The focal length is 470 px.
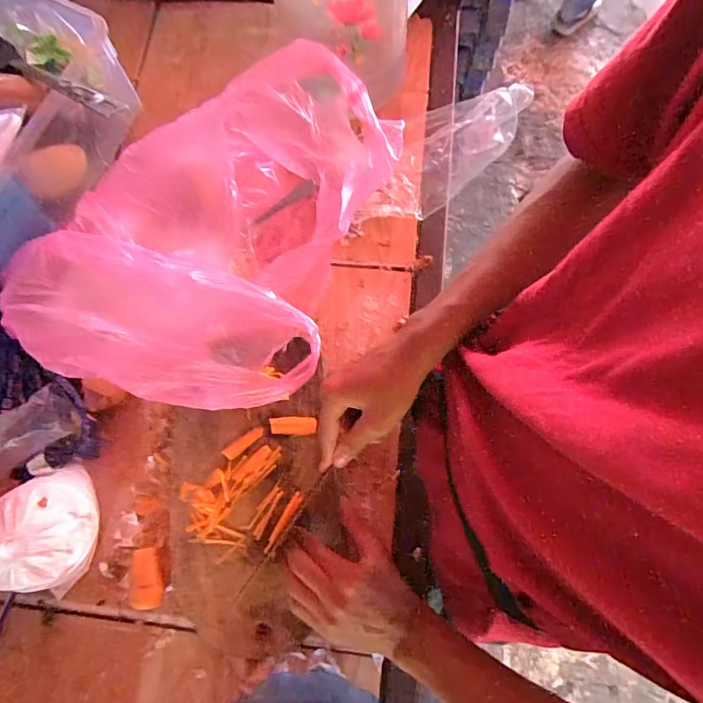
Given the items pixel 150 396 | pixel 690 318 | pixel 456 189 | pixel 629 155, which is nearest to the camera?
pixel 690 318

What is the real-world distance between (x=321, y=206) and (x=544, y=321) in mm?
297

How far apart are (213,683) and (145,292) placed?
36.7cm

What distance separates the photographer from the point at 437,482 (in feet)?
1.460

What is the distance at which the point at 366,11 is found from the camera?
1.544 ft

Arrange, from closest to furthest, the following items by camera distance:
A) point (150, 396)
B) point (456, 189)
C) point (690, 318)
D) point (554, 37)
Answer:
point (690, 318), point (150, 396), point (456, 189), point (554, 37)

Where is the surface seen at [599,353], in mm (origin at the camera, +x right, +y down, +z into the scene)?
(130, 1, 245)

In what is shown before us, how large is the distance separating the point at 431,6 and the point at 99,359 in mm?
629

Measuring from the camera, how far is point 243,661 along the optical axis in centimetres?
43.8

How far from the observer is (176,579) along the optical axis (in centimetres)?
45.6

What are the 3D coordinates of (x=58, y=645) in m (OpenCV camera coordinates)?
(-0.286, 0.288, 0.463)

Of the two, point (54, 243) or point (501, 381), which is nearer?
point (501, 381)

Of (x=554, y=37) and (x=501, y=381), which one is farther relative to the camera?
(x=554, y=37)

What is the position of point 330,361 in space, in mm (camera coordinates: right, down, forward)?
(-23, 11, 522)

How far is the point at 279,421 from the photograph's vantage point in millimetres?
494

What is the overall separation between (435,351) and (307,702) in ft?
1.106

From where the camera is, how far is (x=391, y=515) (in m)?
0.473

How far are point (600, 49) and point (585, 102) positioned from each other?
203.1cm

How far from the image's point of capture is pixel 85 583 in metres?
0.478

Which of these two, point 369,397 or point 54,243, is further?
point 54,243

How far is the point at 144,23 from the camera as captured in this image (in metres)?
0.657

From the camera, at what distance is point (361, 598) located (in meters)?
0.394

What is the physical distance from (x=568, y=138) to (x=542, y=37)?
198.5 cm
